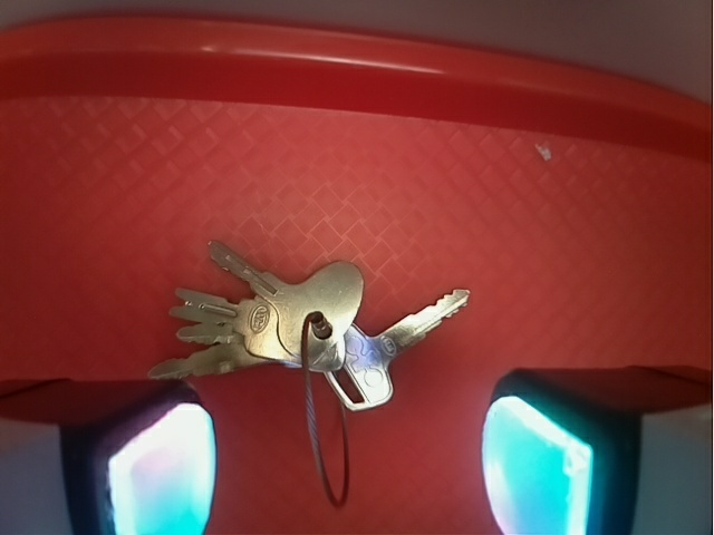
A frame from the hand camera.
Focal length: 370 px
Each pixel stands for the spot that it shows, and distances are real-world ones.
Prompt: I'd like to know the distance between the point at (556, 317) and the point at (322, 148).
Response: approx. 10.8 cm

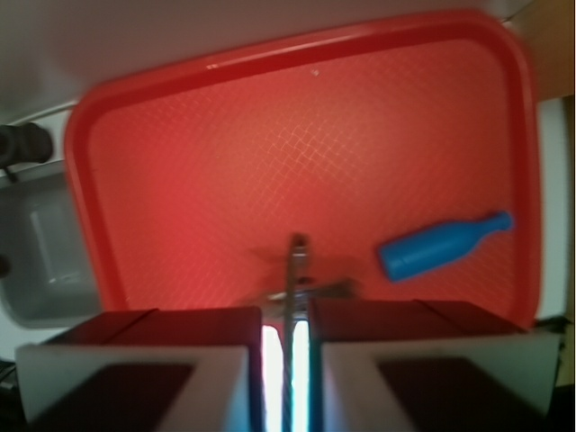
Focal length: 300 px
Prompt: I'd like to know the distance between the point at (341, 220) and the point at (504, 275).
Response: approx. 16.4 cm

